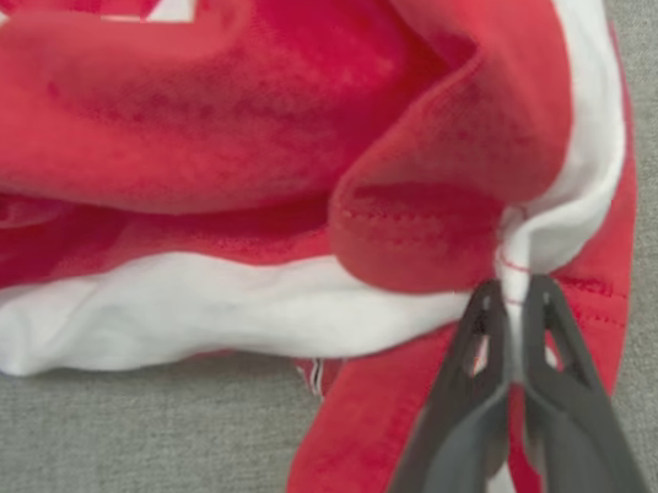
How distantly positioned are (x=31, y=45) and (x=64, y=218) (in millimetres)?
36

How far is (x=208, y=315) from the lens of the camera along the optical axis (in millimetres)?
124

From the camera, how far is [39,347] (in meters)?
0.147

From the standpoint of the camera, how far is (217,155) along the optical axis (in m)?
0.110

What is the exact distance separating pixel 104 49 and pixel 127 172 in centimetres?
2.0

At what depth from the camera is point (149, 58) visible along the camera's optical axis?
10.6cm

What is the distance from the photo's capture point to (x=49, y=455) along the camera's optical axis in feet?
0.518

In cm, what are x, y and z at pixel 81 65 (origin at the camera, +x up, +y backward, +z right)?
(3.0, -11.3, -3.9)

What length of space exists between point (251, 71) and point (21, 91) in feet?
0.158

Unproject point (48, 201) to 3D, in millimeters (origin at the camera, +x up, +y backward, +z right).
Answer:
(9, -138, -54)

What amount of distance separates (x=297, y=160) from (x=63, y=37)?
44 millimetres

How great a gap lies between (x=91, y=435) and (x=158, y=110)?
85mm

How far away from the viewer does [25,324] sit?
5.82 inches

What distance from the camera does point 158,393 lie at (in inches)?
6.14

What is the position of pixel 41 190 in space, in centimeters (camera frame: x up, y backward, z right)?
(1.0, -12.2, -4.9)

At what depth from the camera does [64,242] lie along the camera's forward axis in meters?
0.145

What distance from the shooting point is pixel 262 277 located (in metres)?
0.122

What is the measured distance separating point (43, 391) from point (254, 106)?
3.93 inches
